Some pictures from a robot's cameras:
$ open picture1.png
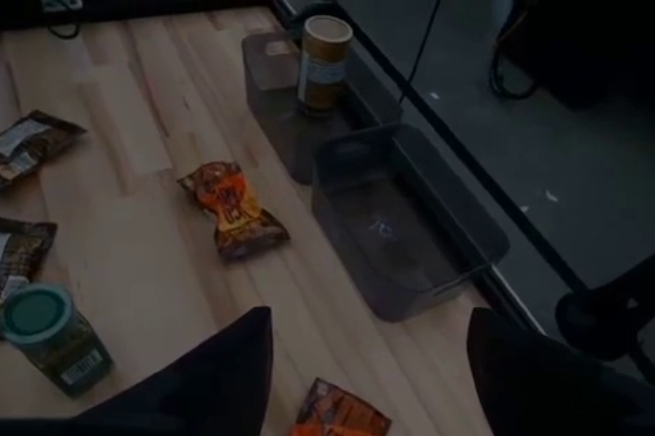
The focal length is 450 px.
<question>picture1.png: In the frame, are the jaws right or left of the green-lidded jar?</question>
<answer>Right.</answer>
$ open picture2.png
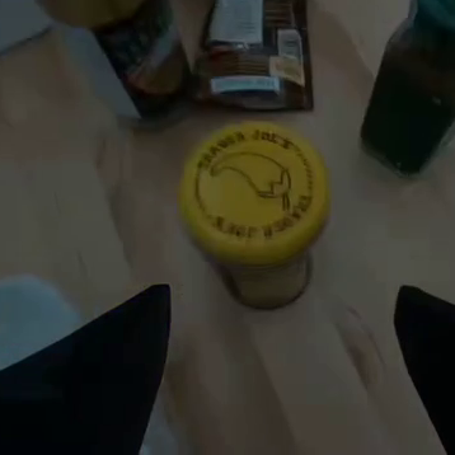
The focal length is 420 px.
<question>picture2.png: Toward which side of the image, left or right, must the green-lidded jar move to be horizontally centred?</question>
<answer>Left.</answer>
